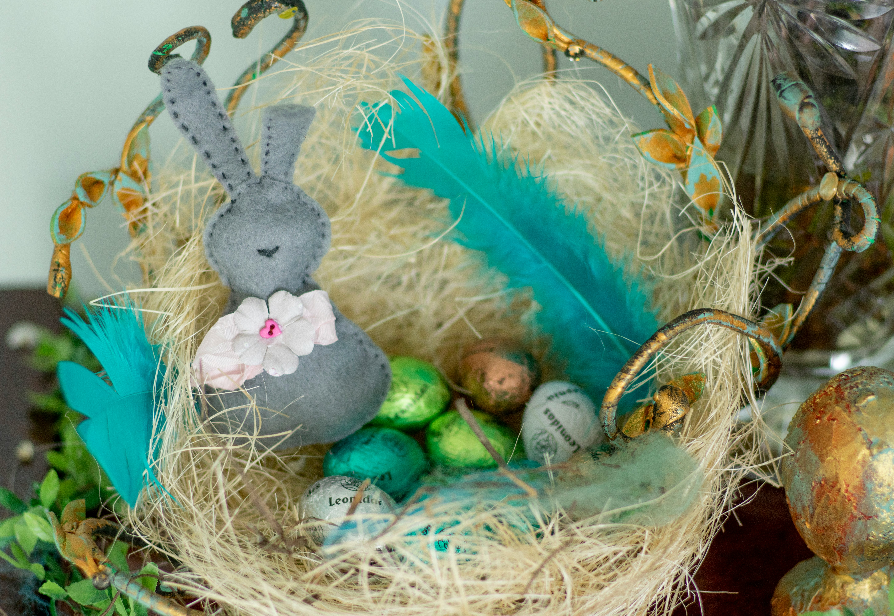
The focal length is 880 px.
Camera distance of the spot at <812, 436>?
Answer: 9.7 inches
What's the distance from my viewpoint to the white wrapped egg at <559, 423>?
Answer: 11.5 inches
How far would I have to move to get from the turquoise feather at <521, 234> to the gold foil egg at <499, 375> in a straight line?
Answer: 2.0 inches
